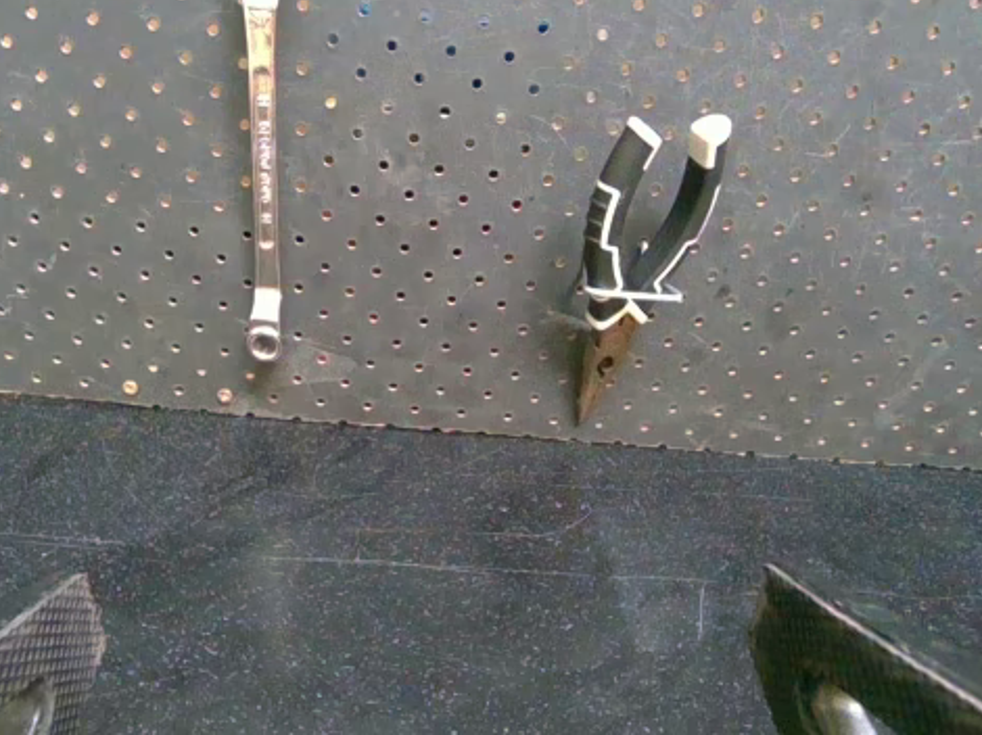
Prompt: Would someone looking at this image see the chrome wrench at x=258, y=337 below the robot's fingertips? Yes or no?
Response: No.

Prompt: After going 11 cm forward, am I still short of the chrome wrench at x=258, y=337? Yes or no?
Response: yes

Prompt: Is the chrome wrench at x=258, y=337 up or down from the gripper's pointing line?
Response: Move down.

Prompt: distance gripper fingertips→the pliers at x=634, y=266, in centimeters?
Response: approx 26.5 cm

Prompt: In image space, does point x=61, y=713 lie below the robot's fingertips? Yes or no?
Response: Yes.

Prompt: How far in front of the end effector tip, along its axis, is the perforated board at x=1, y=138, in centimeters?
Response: It's 24.2 cm.

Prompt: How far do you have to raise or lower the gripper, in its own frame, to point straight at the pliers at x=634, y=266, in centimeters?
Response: Go 3.0 cm down.

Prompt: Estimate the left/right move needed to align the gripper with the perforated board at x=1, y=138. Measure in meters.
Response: Close to 0.205 m to the left.

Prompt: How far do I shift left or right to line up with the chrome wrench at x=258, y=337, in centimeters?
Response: About 9.2 cm to the left, I think.

